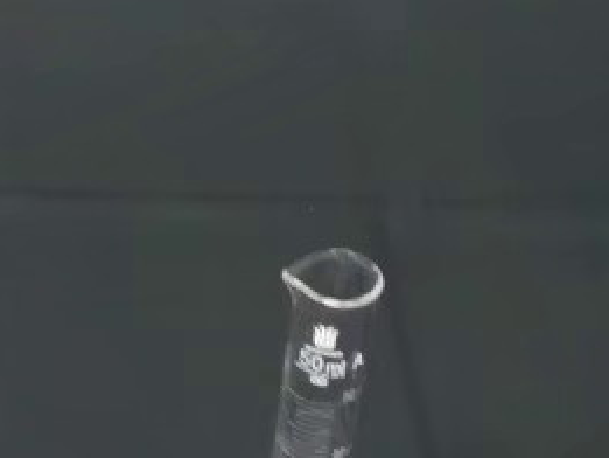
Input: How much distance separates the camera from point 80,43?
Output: 89.8 centimetres.
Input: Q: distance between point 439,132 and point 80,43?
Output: Roughly 23.2 centimetres in a straight line.
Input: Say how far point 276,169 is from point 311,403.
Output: 36.8 centimetres or so.
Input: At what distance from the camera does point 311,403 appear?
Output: Estimated at 45.8 centimetres.
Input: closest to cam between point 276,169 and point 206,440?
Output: Pretty sure it's point 206,440.
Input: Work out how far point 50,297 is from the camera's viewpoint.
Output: Point 50,297 sits about 70.9 centimetres away.
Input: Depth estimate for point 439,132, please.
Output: It's 85.9 centimetres away.
